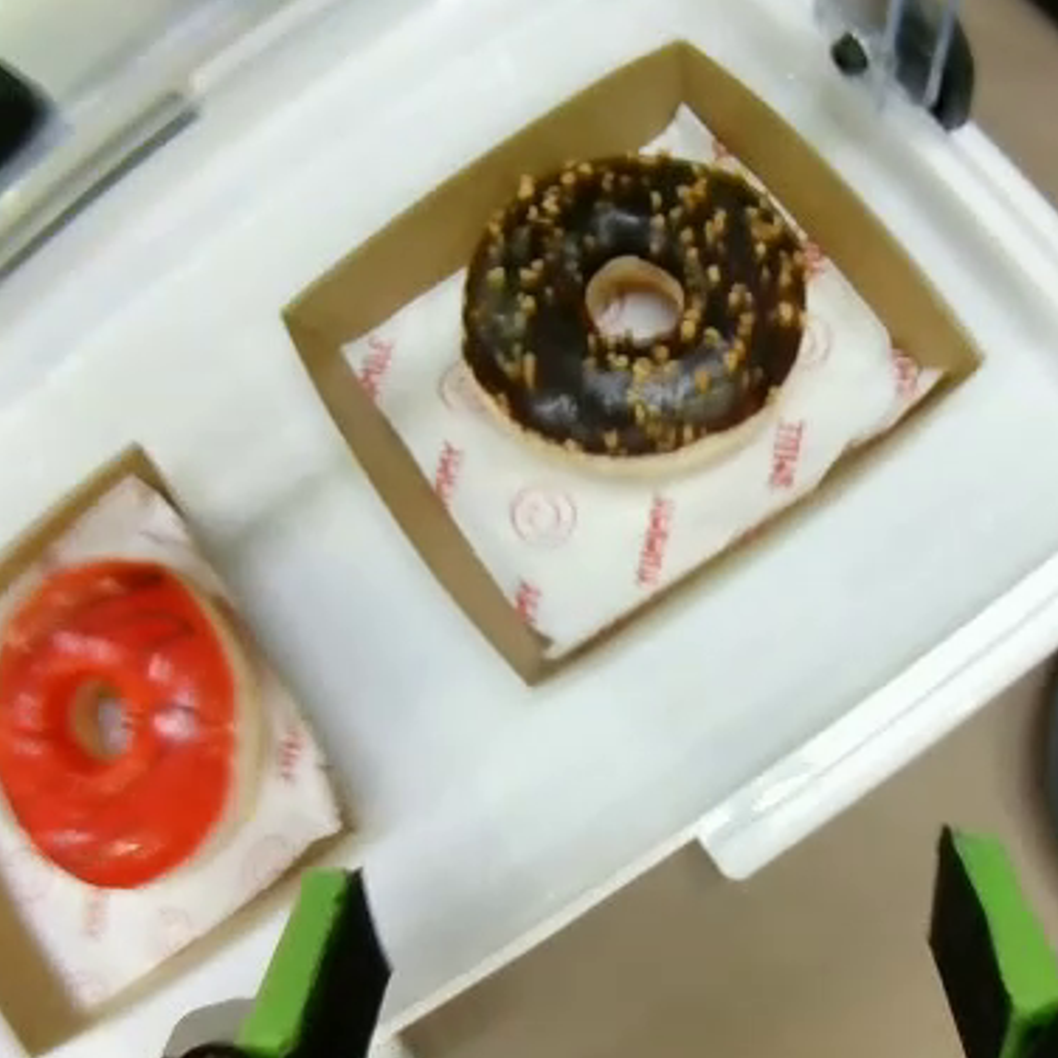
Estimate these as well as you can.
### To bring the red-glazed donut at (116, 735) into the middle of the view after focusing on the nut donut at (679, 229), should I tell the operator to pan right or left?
left

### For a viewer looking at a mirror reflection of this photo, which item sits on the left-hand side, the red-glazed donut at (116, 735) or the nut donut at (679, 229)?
the nut donut

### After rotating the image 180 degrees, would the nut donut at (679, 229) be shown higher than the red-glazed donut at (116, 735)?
no

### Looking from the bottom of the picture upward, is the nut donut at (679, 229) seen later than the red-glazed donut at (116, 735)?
yes

